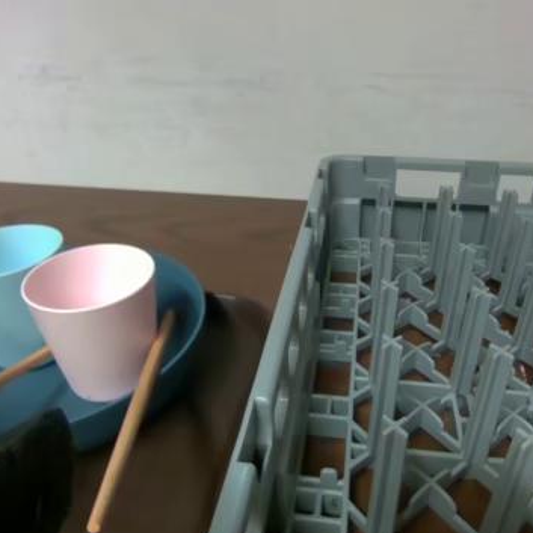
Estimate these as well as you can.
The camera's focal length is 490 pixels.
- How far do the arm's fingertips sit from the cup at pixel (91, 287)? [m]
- 0.274 m.
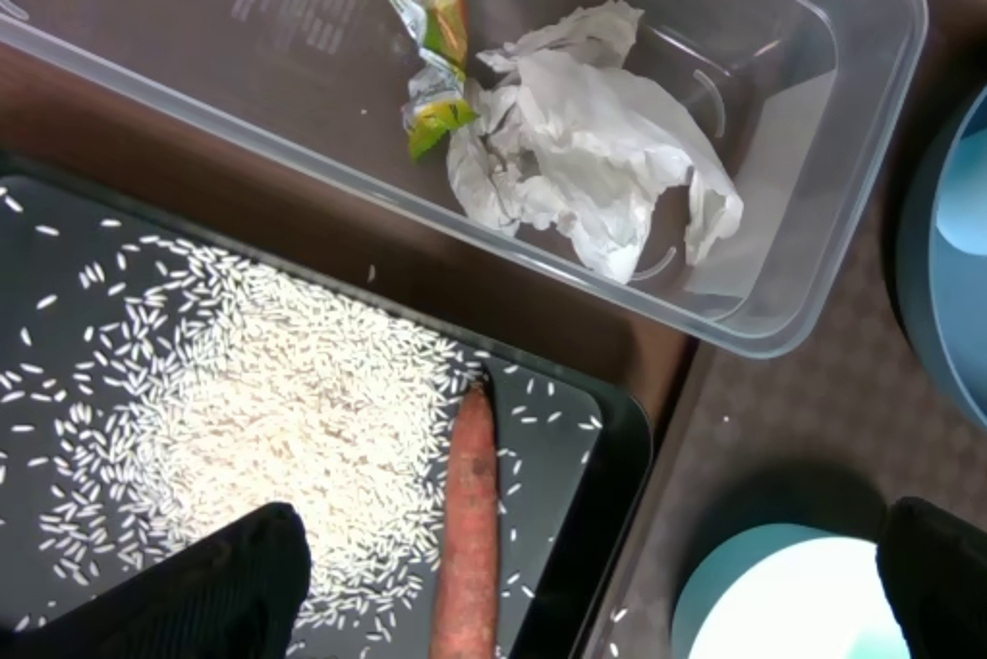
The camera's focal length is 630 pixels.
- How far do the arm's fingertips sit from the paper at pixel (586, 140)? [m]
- 0.151 m.
